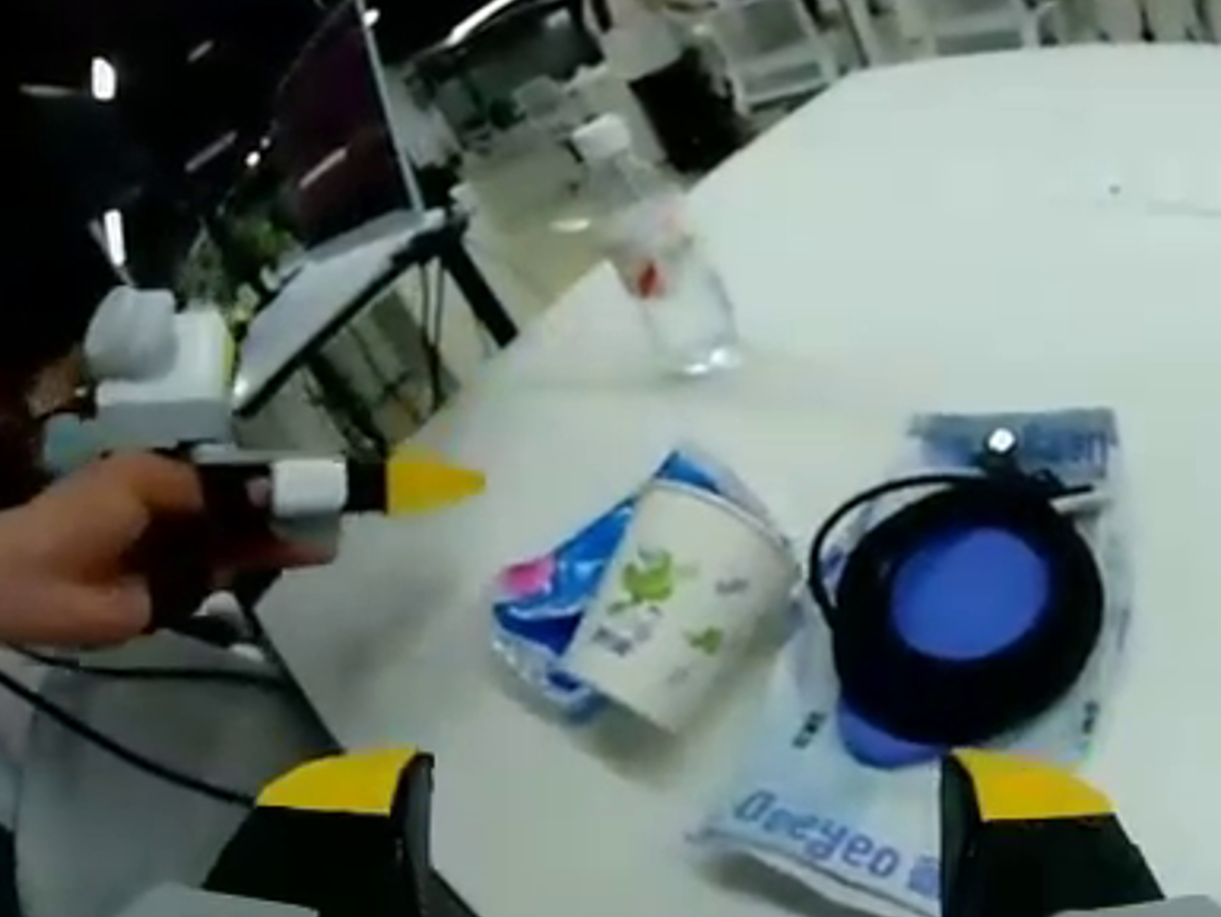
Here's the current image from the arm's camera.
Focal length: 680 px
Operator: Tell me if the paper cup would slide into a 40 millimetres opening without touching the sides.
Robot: nope
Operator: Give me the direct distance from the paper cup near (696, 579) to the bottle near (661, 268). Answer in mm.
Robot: about 225 millimetres
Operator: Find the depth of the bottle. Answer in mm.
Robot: about 401 millimetres
